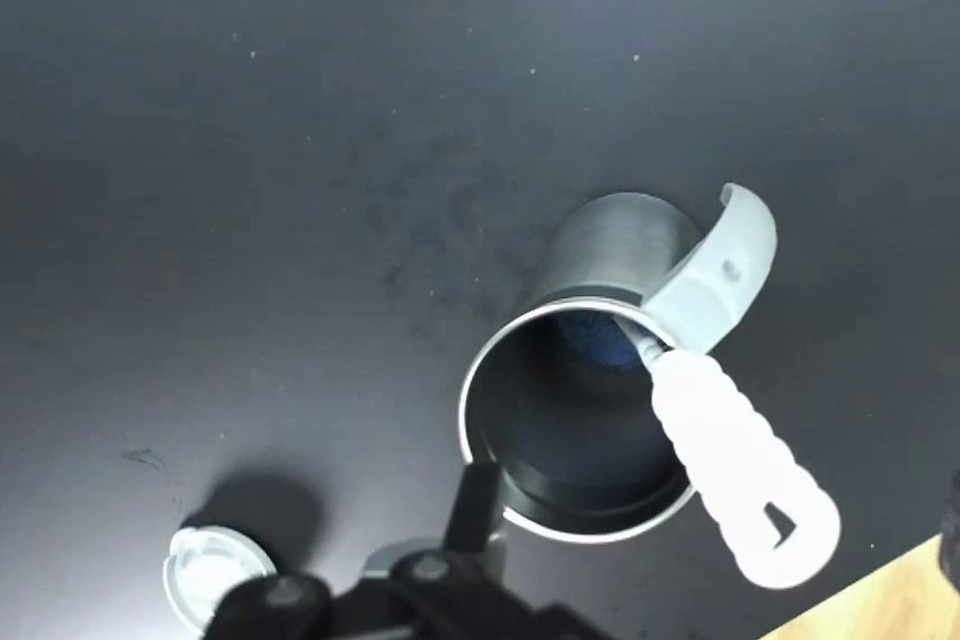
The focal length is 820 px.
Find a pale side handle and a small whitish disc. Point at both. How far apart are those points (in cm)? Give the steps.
Pale side handle: at (713, 284), depth ≈ 25.6 cm
Small whitish disc: at (213, 572), depth ≈ 57.2 cm
Difference in the image plane ≈ 33.5 cm
Depth difference = 57.2 - 25.6 = 31.6 cm
Straight-line distance = √(difference in the image plane² + depth difference²) = √(33.5² + 31.6²) = 46.1 cm
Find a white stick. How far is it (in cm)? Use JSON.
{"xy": [749, 473], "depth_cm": 17.1}
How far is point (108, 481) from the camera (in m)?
0.575
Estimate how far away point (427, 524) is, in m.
0.556
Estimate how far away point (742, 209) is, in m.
0.287
